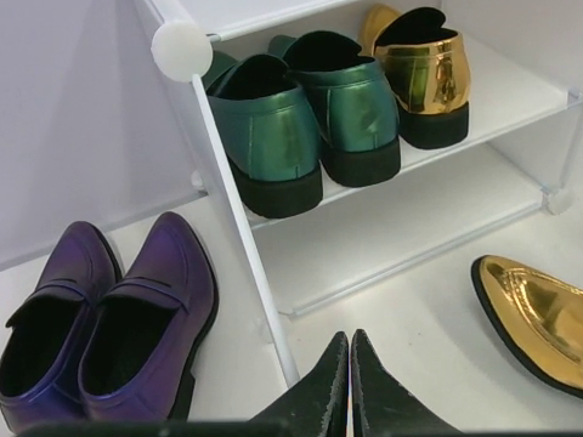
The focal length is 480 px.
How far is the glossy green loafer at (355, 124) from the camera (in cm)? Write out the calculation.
Actual size: about 15.4 cm
Endpoints: (312, 31), (382, 180)
Size in pixels = sqrt((382 - 312)^2 + (180 - 31)^2) = 165 px
Distance = focal length * actual size / size in pixels = 480 * 15.4 / 165 = 44.8 cm
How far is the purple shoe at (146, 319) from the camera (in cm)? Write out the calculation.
Actual size: about 10.7 cm
Endpoints: (100, 306), (204, 336)
Size in pixels = sqrt((204 - 100)^2 + (336 - 306)^2) = 108 px
Distance = focal length * actual size / size in pixels = 480 * 10.7 / 108 = 47.6 cm
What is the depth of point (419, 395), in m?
0.491
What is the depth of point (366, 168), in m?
0.453
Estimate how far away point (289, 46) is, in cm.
44.0
